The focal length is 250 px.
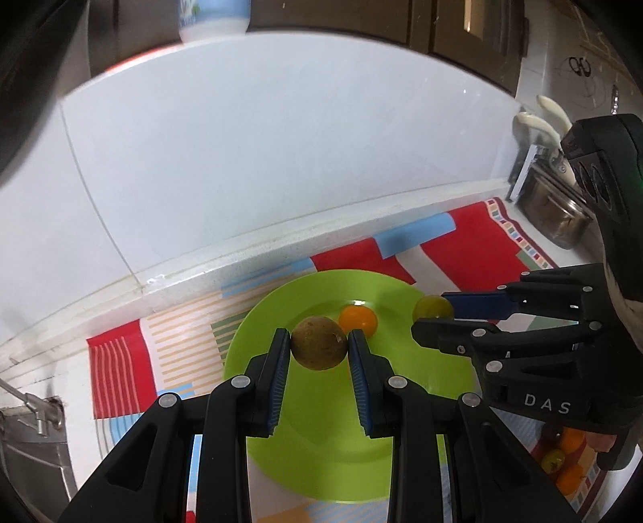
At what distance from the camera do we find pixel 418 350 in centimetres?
21.1

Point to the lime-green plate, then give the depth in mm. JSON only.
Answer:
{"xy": [321, 462], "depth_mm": 144}

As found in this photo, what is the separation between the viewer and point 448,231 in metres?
0.334

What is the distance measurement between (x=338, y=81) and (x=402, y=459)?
0.239m

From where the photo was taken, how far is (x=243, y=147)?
175 mm

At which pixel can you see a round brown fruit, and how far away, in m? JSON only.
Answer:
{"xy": [319, 342], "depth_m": 0.104}

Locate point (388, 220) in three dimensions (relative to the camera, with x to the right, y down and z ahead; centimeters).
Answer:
(9.0, -6.7, 30.3)

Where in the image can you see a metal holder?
(551,193)

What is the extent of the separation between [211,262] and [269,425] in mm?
199

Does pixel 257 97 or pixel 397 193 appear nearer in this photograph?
pixel 257 97

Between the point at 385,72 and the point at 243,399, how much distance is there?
0.869ft

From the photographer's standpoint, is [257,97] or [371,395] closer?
[371,395]

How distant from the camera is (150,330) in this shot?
208mm

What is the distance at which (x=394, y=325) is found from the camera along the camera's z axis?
23.0 cm

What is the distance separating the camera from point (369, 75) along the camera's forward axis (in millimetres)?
168

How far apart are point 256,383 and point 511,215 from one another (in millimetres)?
571

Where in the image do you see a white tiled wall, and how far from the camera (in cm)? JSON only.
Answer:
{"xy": [281, 160], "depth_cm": 20.0}

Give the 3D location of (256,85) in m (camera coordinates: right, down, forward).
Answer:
(-0.047, -0.140, 0.141)

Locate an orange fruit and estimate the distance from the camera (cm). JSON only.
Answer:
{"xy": [357, 320], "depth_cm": 20.9}

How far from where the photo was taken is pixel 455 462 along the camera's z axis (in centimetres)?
4.8

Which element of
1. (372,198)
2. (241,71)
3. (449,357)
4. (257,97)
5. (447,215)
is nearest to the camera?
(241,71)

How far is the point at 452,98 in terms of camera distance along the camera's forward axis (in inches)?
8.55
